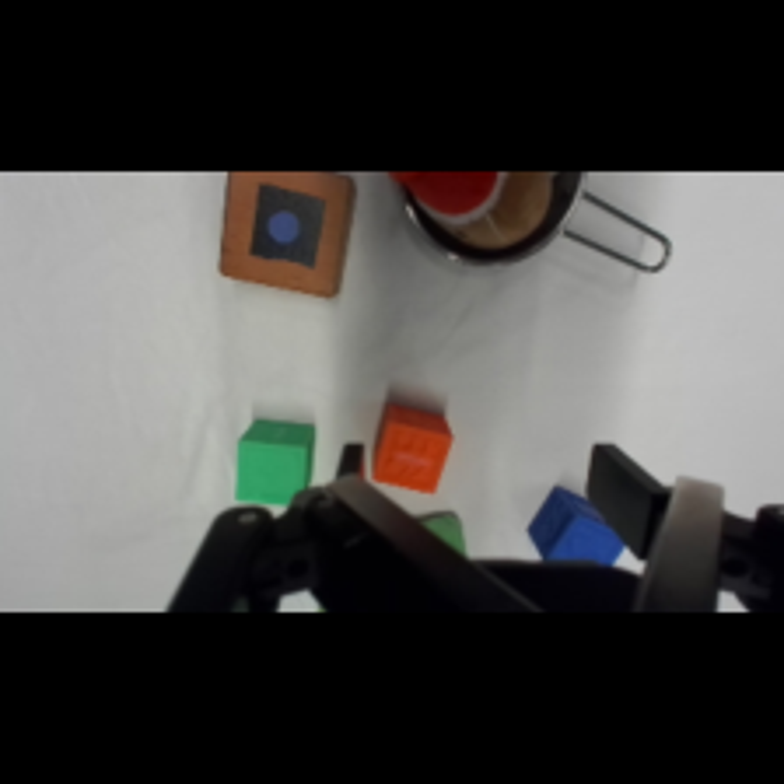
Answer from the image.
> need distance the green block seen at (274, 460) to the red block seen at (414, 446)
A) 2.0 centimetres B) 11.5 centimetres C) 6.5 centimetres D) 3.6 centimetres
B)
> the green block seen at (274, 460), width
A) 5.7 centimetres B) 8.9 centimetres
A)
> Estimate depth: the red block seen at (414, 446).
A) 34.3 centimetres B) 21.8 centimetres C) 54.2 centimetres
A)
